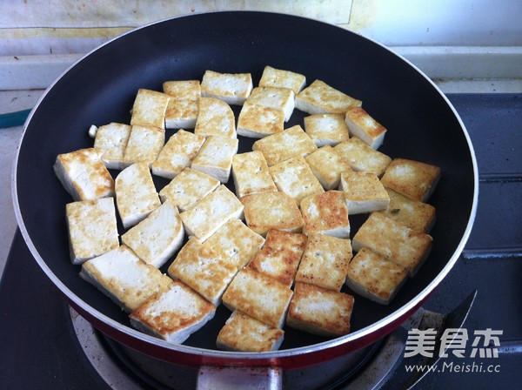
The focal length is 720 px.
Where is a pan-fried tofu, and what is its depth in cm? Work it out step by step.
Pixel: (124, 278)
Edge pixels: (82, 265), (168, 287)
Span in the image = sqrt((168 - 82)**2 + (287 - 265)**2) = 89 px
Real span ~ 4.8 cm
Depth = focal length * real span / span in the image = 720 * 4.8 / 89 = 38.8 cm
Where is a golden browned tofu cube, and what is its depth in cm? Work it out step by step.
Pixel: (173, 313)
Edge pixels: (130, 322), (215, 306)
Span in the image = sqrt((215 - 130)**2 + (322 - 306)**2) = 86 px
Real span ~ 4.5 cm
Depth = focal length * real span / span in the image = 720 * 4.5 / 86 = 37.7 cm
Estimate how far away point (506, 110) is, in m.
0.532
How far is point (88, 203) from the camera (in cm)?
41.8
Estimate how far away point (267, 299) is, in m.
0.386
